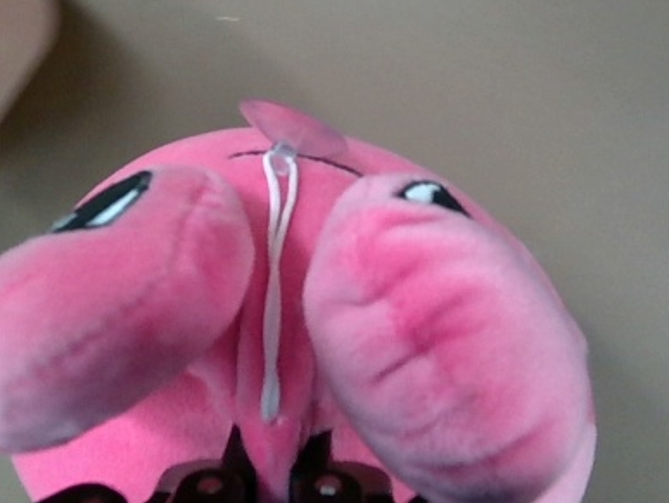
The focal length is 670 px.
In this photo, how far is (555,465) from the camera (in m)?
0.105

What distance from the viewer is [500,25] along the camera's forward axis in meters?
0.372

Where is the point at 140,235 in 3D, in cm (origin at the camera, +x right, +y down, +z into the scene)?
(-3.7, -0.3, 12.7)

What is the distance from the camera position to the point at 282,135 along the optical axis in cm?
17.4

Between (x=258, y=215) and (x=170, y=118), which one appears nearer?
(x=258, y=215)

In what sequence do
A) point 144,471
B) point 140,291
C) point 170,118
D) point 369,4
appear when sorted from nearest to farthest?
point 140,291 < point 144,471 < point 369,4 < point 170,118

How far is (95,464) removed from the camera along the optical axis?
13.9 cm

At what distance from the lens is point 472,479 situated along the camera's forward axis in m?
0.103

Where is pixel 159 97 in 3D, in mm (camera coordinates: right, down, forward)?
(-109, -96, 412)

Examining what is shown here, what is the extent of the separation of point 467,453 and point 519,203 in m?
0.314

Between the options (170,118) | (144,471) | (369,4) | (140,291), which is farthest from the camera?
(170,118)

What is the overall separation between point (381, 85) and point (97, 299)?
0.304m

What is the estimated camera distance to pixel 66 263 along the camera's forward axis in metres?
0.119

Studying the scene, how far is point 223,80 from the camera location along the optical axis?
0.403 metres

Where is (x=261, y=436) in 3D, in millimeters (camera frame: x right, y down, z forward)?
(-14, 36, 134)

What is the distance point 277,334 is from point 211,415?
0.069 feet

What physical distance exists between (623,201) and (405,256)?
0.313 meters

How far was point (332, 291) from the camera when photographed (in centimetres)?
12.0

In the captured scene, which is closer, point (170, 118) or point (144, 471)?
point (144, 471)

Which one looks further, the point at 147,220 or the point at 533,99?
the point at 533,99

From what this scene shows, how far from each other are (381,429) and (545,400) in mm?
26

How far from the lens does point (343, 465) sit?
13.0cm

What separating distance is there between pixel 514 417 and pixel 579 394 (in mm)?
14
